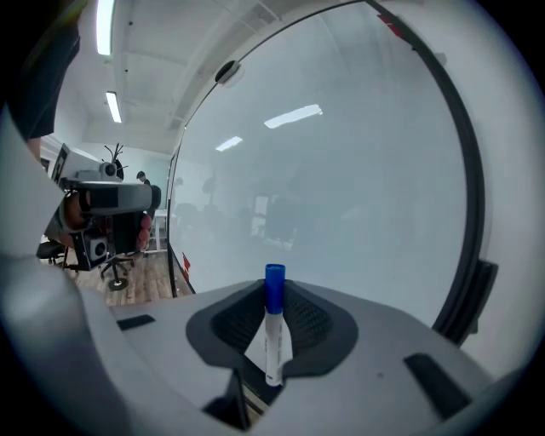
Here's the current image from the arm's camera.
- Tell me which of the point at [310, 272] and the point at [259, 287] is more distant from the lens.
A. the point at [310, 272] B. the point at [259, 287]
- A
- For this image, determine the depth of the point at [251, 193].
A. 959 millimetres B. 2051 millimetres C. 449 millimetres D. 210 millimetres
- D
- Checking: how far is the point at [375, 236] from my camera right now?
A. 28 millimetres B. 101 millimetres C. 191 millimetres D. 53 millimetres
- B
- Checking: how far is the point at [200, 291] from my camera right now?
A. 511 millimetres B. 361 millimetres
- B
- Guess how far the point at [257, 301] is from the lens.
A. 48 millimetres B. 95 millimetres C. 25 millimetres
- B
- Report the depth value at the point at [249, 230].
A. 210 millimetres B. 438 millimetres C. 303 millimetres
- A
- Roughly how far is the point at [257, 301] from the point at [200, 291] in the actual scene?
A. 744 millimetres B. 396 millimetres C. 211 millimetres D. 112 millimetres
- B
